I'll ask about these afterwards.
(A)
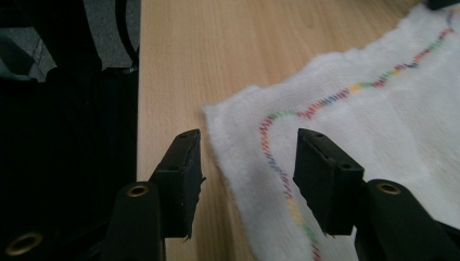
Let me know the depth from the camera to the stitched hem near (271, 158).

The camera is separated from the stitched hem near (271, 158) by 5.2 inches.

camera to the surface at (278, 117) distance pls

The surface at (278, 117) is at a depth of 5.7 inches.

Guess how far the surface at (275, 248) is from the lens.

In this image, the depth of the surface at (275, 248) is roughly 4.4 inches.

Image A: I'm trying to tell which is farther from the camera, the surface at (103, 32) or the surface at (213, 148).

Comparing the surface at (213, 148) and the surface at (103, 32), the more distant object is the surface at (103, 32).

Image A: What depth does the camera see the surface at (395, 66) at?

The distance between the lens and the surface at (395, 66) is 6.5 inches.

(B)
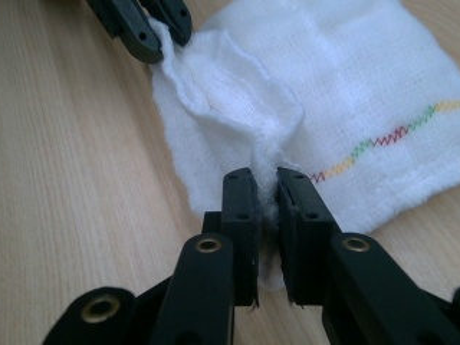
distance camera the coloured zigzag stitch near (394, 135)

From the lens, the coloured zigzag stitch near (394, 135) is about 5.0 inches away.

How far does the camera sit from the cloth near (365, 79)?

The z-distance from the camera to the cloth near (365, 79) is 4.6 inches.

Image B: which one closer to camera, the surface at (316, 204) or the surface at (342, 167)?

In the depth comparison of the surface at (316, 204) and the surface at (342, 167), the closer one is the surface at (316, 204).

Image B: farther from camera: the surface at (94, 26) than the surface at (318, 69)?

Yes

